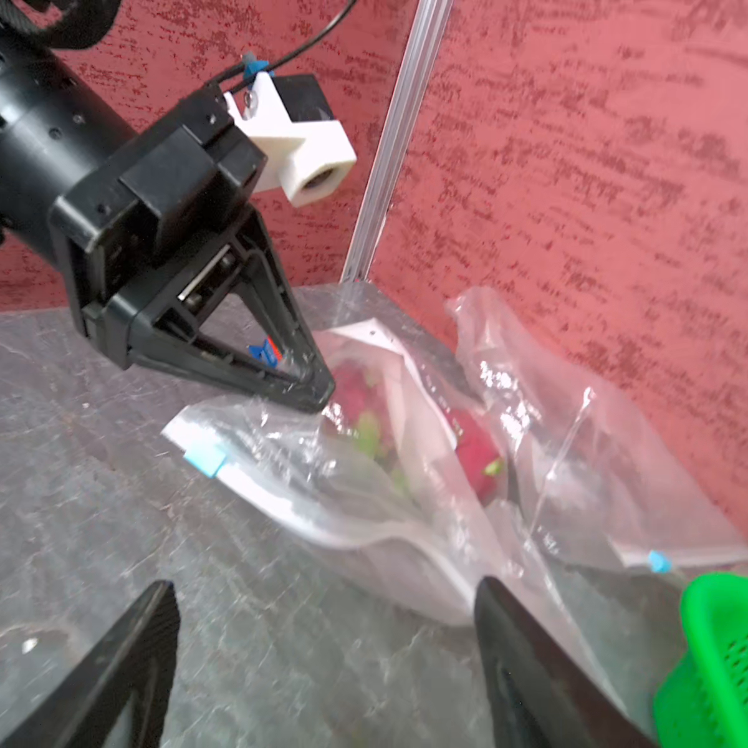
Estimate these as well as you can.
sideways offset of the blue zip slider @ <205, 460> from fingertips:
left by 4.9 cm
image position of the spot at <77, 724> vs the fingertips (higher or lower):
lower
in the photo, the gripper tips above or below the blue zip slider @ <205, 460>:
below
